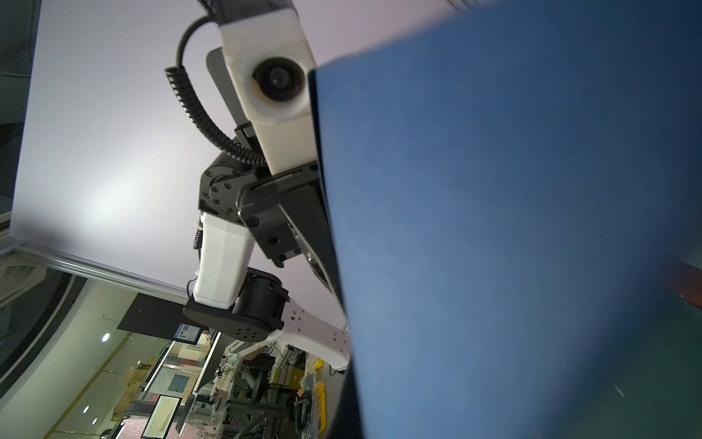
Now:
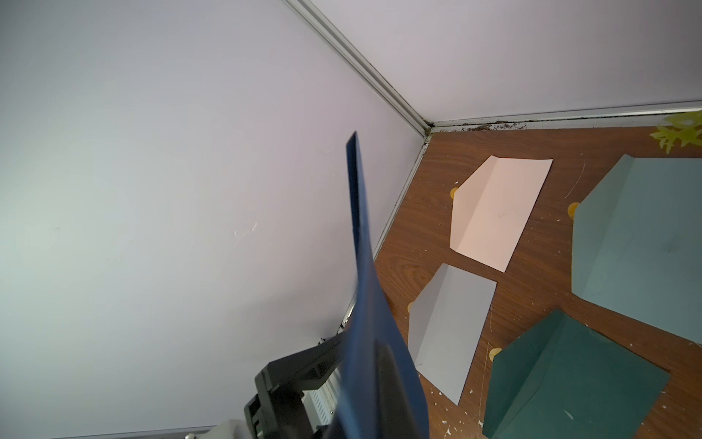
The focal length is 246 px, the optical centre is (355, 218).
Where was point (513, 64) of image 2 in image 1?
out of view
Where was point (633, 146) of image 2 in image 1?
out of view
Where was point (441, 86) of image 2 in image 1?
out of view
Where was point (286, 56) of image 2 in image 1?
out of view
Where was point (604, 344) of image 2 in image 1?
out of view
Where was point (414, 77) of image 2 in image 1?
out of view
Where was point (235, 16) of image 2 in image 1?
out of view
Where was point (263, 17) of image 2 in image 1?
out of view
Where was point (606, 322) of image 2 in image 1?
out of view
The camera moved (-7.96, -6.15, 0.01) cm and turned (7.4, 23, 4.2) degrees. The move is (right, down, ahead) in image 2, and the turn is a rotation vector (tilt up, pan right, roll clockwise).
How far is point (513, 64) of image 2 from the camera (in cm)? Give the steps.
Same point in image 1: out of view, so can't triangulate
Depth by eye: about 45.0 cm
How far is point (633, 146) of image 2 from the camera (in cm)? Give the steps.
Same point in image 1: out of view, so can't triangulate
Depth by eye: about 41.4 cm
